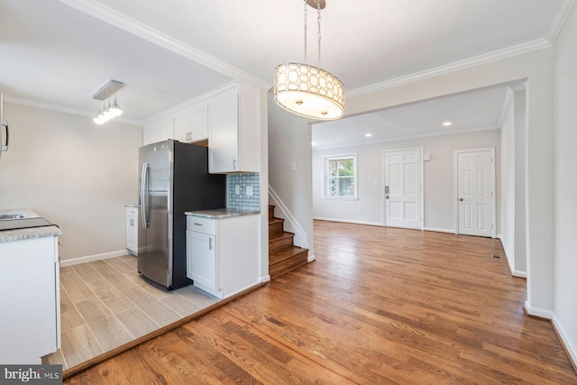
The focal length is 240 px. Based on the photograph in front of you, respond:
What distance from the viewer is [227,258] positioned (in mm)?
2660

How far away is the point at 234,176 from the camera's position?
3285mm

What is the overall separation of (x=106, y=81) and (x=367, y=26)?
2.80 metres

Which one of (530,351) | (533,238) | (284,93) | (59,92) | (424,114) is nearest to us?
(284,93)

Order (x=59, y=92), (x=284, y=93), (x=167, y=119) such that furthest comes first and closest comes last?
(x=167, y=119) → (x=59, y=92) → (x=284, y=93)

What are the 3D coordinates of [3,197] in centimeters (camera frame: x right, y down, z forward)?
(-375, 7, 322)

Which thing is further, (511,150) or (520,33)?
(511,150)

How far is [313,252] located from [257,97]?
8.54ft

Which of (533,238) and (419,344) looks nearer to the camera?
(419,344)

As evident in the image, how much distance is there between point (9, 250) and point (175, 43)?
1894mm

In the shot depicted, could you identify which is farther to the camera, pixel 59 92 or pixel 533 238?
pixel 59 92

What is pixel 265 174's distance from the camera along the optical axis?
3.09m

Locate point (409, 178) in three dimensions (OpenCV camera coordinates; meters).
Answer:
(3.22, -0.36, 6.51)

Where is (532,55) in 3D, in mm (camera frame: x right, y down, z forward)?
(2209, -1241, 2219)

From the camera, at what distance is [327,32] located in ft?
6.61

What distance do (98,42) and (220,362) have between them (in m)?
2.66

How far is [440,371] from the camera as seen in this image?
63.7 inches

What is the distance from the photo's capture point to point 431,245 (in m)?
4.84

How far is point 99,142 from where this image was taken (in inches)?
157

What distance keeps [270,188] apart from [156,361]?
297 cm

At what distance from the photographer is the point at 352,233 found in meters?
6.09

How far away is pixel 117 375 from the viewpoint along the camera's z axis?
1597 millimetres

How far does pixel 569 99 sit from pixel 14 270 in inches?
155
